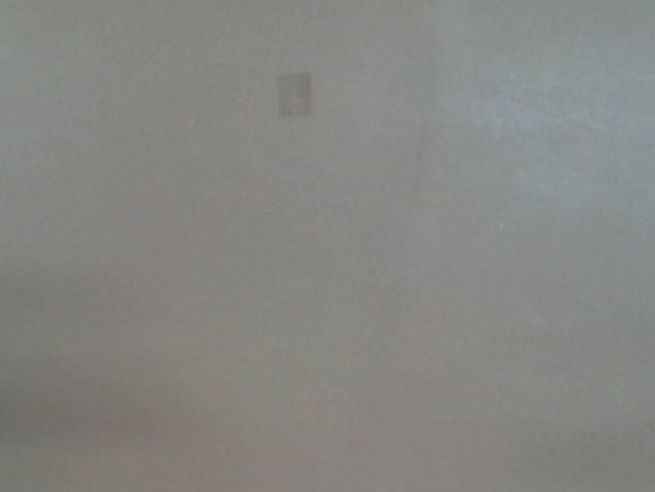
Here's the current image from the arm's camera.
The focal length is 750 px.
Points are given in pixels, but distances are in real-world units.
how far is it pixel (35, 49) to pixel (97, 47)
4.3 cm.

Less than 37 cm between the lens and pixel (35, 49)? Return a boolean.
False

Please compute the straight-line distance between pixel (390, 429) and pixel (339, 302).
10.8 cm.

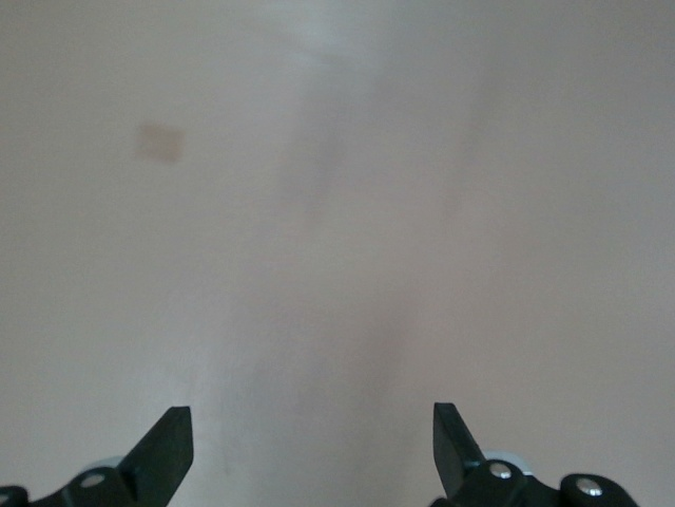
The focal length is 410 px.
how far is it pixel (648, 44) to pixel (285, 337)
34.6 cm.

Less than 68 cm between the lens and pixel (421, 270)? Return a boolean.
True

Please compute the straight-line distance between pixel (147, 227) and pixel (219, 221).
5.0 cm.

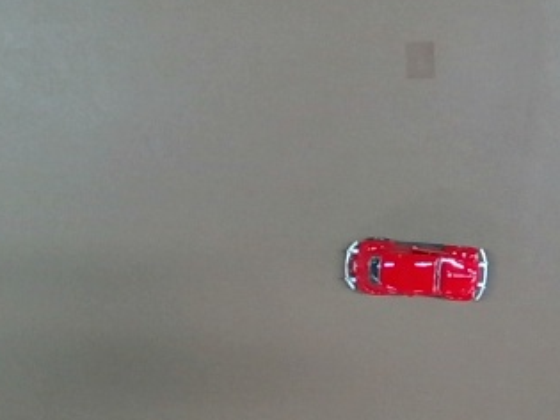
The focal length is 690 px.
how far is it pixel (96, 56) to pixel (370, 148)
23.8 cm.

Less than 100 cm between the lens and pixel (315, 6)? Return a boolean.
True

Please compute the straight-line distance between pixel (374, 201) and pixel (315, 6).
16.6 cm.

